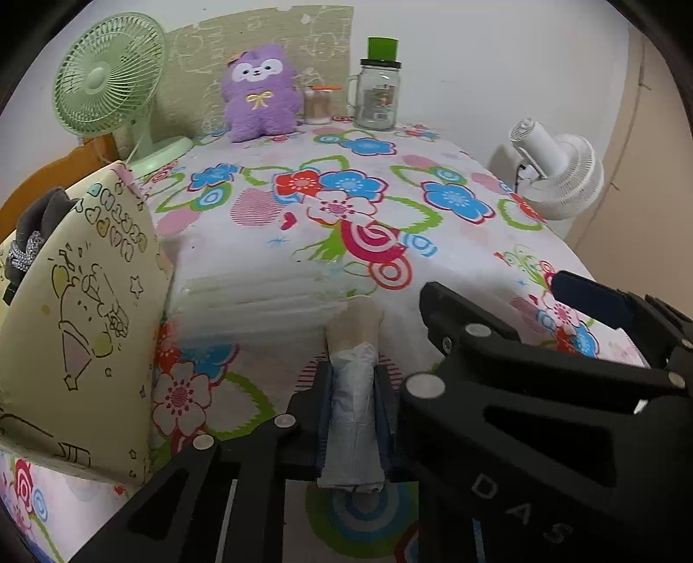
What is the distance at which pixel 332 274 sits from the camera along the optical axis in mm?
173

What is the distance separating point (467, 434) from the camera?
44mm

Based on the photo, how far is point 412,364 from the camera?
13.6cm

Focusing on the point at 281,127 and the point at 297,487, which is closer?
the point at 297,487

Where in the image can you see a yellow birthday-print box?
[78,325]

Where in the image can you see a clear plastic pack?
[260,299]

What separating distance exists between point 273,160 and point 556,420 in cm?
36.4

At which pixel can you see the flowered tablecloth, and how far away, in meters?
(433, 243), 0.200 meters

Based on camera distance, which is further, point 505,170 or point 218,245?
point 505,170

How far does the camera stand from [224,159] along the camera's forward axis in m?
0.315

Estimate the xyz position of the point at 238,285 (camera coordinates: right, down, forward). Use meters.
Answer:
(-0.073, -0.012, 0.165)

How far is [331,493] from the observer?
0.309 feet

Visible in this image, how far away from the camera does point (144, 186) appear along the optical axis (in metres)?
0.284

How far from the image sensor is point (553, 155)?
17.17 inches

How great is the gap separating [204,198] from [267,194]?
75 mm

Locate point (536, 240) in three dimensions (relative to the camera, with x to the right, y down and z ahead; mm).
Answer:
(194, -65, 221)

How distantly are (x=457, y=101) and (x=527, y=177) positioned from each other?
0.265 m

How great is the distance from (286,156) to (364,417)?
330mm

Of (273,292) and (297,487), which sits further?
(273,292)

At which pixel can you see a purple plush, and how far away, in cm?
[260, 95], 32.6 cm

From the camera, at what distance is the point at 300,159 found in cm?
30.1
